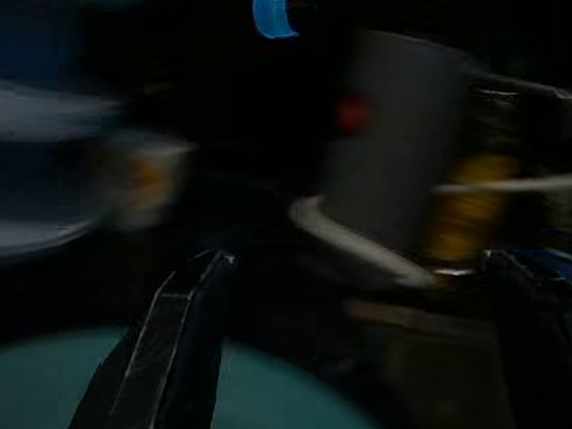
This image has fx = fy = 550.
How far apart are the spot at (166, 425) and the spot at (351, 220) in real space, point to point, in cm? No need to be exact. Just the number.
47
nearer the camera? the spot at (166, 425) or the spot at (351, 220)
spot at (166, 425)
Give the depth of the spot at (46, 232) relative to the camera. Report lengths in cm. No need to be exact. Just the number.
42
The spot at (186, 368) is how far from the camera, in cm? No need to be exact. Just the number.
7
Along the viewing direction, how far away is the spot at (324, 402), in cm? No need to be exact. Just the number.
29
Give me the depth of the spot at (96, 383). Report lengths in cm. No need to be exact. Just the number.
7
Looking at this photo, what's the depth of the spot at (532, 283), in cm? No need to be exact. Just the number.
9
